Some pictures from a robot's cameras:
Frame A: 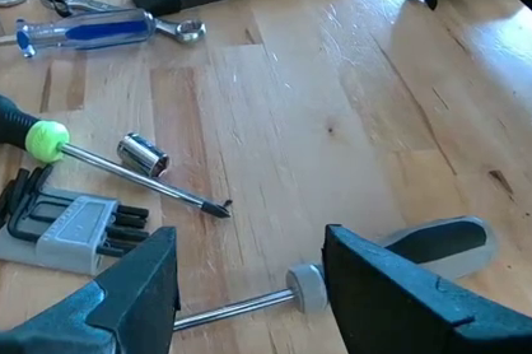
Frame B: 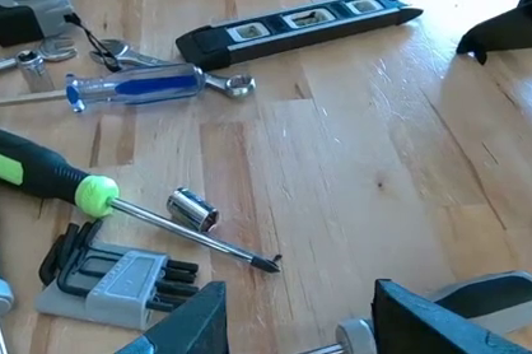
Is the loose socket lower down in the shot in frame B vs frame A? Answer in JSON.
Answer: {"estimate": "yes"}
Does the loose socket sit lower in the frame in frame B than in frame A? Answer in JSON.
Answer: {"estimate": "yes"}
